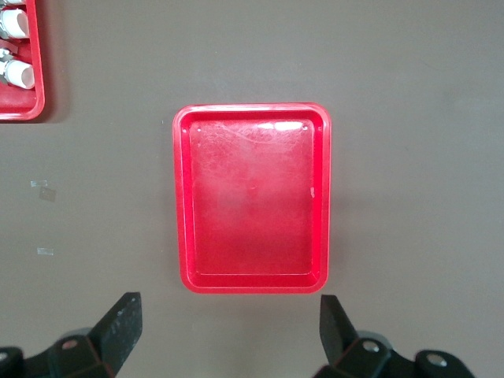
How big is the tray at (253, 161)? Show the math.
Real size ≈ 32.8 cm
Opposite edges: (251, 104), (251, 292)
Size in the image = 292 − 104 = 188 px
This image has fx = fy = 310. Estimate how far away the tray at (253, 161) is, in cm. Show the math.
Depth = focal length × real size / size in the image = 310 × 32.8 / 188 = 54.1 cm
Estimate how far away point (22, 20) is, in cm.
49.2
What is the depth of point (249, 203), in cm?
55.0
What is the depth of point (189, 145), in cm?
53.7
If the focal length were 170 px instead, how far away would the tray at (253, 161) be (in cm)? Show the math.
Depth = focal length × real size / size in the image = 170 × 32.8 / 188 = 29.7 cm
